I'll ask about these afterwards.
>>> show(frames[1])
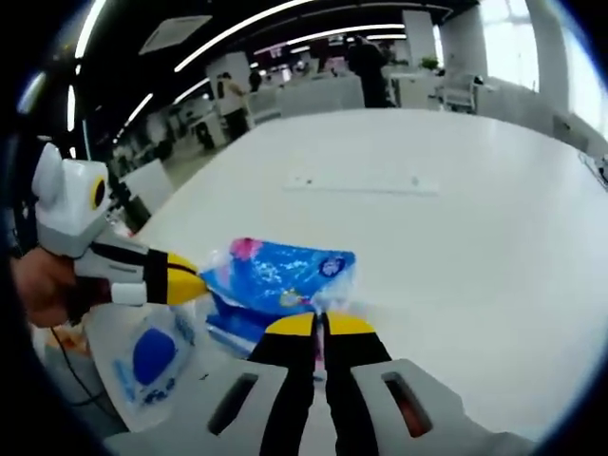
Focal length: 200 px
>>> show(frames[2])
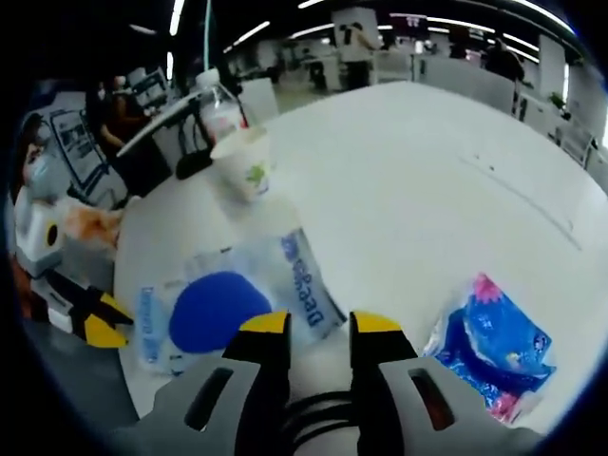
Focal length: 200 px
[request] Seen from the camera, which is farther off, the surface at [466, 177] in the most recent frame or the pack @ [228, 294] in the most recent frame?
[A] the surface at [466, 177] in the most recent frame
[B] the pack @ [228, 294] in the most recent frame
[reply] [A]
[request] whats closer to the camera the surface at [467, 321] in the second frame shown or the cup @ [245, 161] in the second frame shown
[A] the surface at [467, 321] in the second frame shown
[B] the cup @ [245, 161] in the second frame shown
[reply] [A]
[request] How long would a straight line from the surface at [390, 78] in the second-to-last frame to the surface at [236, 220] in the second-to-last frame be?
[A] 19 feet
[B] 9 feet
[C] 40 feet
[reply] [B]
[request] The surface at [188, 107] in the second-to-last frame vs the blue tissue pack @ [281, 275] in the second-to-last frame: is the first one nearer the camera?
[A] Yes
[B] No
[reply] [B]
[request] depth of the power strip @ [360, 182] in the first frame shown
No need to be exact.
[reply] 1 foot
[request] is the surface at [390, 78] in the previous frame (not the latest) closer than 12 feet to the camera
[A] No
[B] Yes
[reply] [B]
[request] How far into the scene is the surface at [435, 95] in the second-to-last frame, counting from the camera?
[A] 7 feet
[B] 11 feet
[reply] [A]
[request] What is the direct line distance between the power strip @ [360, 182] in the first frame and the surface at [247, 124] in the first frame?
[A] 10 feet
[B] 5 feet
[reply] [A]
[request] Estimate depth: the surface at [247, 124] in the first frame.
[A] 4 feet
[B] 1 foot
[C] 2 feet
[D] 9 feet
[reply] [D]
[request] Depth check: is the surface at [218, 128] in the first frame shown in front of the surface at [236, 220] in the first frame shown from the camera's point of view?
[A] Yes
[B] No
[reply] [B]
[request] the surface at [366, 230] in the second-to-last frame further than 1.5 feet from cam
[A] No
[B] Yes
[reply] [A]
